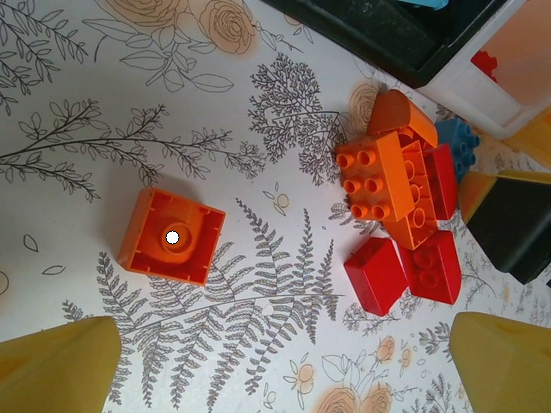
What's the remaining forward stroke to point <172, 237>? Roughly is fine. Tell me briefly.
4 centimeters ahead.
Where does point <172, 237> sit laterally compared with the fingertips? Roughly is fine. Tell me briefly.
Estimate: 4 centimeters left.
